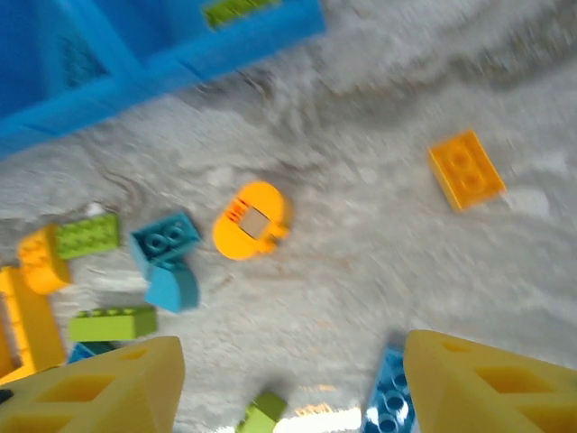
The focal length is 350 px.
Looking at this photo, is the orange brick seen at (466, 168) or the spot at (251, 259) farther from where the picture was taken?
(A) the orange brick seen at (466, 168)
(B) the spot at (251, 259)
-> B
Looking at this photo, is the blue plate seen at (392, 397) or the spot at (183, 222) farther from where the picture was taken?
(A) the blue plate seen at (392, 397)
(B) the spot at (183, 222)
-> B
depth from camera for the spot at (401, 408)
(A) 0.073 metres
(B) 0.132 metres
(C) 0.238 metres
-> C
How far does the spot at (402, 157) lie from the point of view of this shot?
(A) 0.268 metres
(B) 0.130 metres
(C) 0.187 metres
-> A
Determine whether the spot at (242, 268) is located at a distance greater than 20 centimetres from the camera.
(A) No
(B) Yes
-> B
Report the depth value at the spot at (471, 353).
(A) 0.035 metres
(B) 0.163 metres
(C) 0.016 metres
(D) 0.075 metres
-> D
